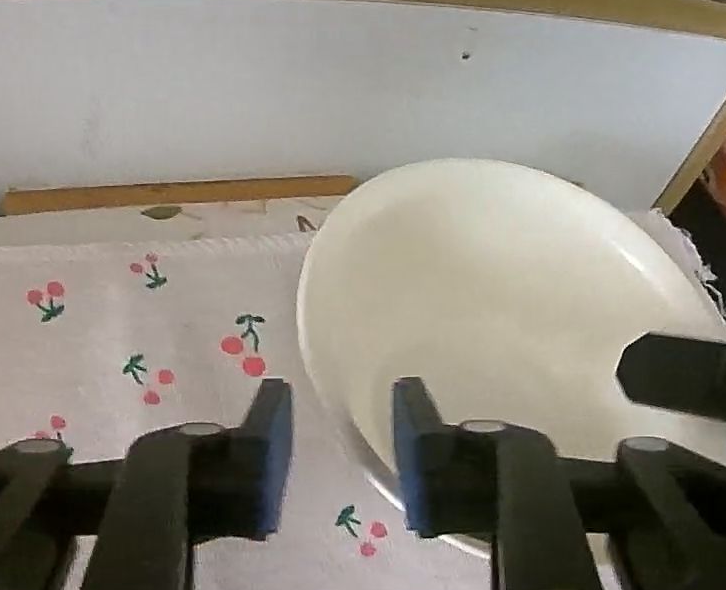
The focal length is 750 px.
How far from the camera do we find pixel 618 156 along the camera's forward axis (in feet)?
1.048

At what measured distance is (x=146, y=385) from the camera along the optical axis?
189 millimetres

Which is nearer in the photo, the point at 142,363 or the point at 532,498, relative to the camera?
the point at 532,498

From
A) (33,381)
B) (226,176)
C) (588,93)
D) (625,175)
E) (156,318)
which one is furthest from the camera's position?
(625,175)

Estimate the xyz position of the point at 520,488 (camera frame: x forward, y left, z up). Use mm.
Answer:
(88, -19, -24)

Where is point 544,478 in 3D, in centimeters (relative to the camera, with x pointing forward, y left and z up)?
(9.0, -2.3, -2.3)

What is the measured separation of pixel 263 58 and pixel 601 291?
0.123m

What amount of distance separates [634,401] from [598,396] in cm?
1.5

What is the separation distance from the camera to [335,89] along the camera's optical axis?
0.240 m

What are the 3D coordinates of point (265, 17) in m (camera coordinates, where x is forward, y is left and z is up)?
(0.211, 0.029, 0.083)

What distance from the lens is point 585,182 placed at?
12.81 inches

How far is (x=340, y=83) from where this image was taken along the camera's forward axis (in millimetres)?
239

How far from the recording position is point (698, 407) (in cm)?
16.4

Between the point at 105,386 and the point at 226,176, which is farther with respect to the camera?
the point at 226,176

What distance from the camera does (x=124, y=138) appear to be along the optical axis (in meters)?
0.226

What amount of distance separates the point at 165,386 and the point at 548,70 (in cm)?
17.8

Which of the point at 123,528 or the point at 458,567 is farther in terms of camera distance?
the point at 458,567

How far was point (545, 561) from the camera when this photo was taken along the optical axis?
0.071 meters

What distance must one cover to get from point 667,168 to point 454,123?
13.9cm

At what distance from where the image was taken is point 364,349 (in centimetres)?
18.0

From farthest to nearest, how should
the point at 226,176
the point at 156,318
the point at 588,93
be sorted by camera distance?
the point at 588,93 → the point at 226,176 → the point at 156,318

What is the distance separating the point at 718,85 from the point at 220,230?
0.233m
